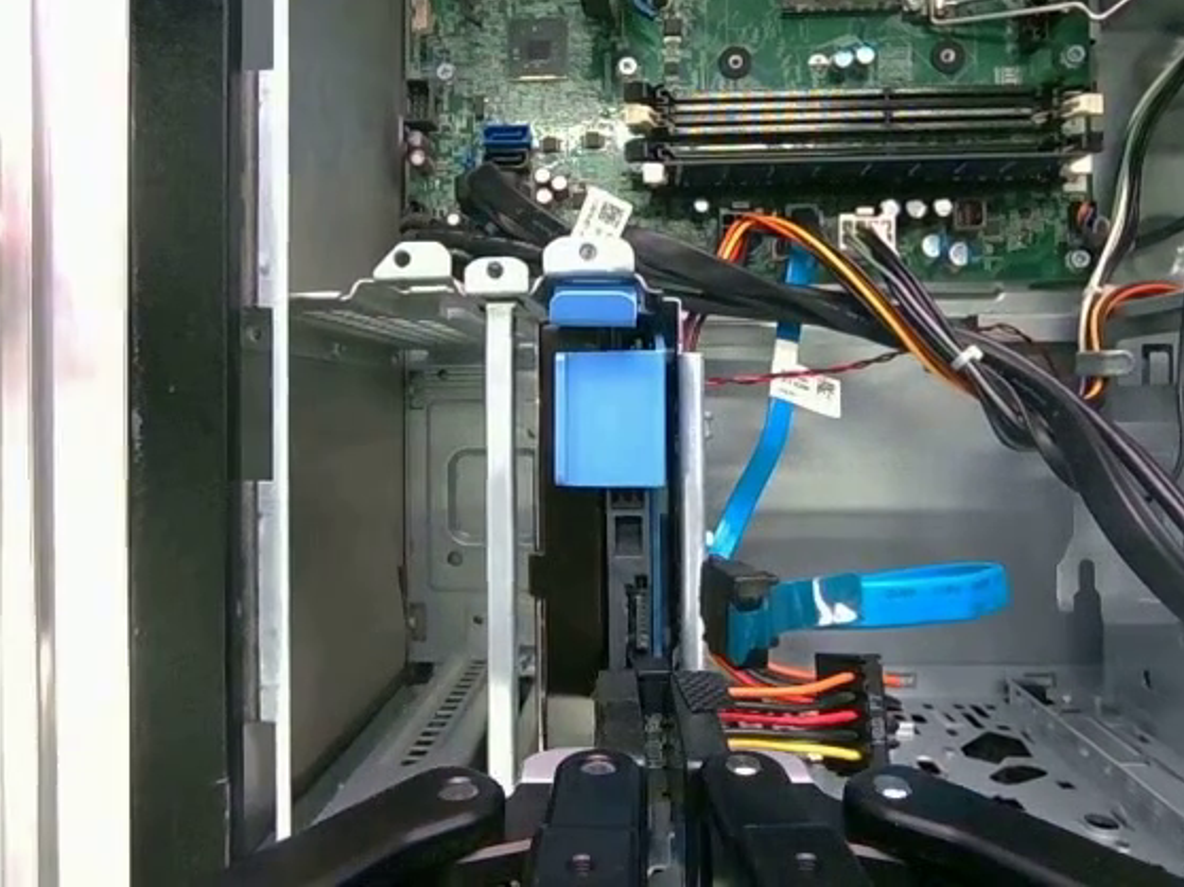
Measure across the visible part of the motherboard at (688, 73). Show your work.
True size ≈ 24.5 cm
Opposite edges: (408, 71), (1092, 77)
Apparent size = √((1092 − 408)² + (77 − 71)²) = 684 px
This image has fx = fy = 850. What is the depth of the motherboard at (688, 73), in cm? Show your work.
Distance from the camera = focal length × true size ÷ apparent size = 850 × 24.5 ÷ 684 = 30.4 cm
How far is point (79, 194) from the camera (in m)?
0.337
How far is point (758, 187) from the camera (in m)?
0.296
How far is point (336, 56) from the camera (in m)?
0.236
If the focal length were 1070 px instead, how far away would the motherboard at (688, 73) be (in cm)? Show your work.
Distance from the camera = focal length × true size ÷ apparent size = 1070 × 24.5 ÷ 684 = 38.3 cm
